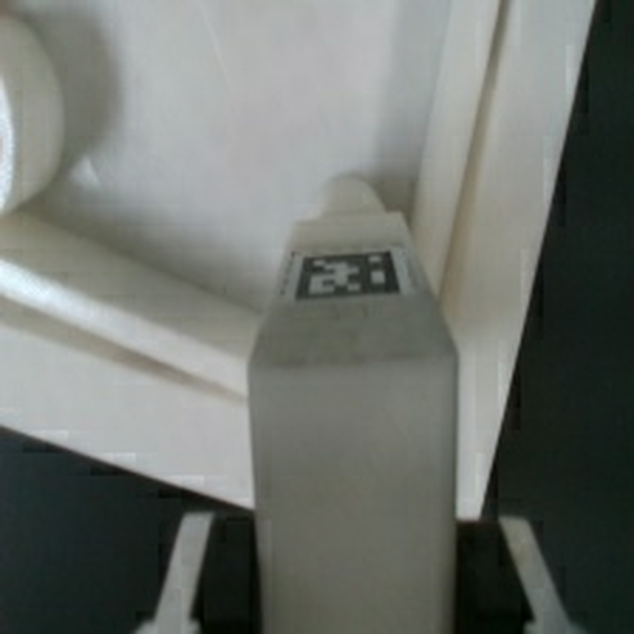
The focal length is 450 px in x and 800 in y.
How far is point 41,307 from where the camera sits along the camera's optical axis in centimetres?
13.2

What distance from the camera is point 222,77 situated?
0.473 feet

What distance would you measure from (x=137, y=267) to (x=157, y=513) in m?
0.060

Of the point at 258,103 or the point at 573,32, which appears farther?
the point at 258,103

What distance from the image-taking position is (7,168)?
124 mm

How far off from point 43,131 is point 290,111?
7.5 centimetres

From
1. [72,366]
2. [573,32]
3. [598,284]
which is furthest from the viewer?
[598,284]

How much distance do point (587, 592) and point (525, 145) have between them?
0.407ft

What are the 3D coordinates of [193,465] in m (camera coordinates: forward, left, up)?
(0.143, 0.041, -0.028)

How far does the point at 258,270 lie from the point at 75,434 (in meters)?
0.065

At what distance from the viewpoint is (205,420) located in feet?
0.459

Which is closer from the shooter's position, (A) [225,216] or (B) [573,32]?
(B) [573,32]

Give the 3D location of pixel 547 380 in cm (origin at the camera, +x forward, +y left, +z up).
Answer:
(16.7, -8.4, -1.4)

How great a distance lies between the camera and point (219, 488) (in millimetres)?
144

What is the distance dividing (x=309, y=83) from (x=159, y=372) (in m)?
0.069

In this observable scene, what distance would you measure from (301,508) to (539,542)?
151mm

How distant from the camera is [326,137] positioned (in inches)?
5.80

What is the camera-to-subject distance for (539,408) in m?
0.169

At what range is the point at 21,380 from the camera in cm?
13.8

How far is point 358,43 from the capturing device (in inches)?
5.59

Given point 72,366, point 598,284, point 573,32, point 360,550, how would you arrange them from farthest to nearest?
point 598,284
point 72,366
point 573,32
point 360,550

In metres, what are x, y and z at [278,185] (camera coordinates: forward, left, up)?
(0.150, 0.014, 0.024)

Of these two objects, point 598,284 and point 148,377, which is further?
point 598,284
